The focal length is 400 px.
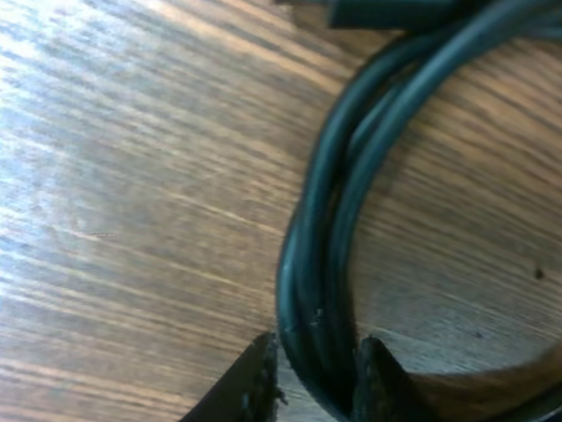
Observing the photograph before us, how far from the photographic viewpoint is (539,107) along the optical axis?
86 mm

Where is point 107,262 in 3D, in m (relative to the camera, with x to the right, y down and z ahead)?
(-0.037, 0.011, 0.089)

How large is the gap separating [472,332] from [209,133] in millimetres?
83

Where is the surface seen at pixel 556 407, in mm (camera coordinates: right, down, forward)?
(80, 57, 108)

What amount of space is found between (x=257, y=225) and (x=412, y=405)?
47 mm

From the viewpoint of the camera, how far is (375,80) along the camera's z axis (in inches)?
3.14

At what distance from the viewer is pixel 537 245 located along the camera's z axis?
0.096m

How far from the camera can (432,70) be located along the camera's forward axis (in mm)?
77

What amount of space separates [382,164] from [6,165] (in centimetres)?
7.5

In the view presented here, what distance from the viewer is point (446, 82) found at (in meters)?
0.083

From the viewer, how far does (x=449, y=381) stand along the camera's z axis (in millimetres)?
106

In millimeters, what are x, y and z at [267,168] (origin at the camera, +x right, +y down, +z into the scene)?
(-3, -9, 86)

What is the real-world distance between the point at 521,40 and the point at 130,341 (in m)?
0.110

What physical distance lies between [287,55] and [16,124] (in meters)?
0.053

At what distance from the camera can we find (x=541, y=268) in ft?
0.323

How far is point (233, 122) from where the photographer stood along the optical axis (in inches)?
3.26

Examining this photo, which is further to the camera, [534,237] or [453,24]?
[534,237]

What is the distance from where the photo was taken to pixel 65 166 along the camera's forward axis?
3.26 inches

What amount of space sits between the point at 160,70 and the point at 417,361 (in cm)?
9.2
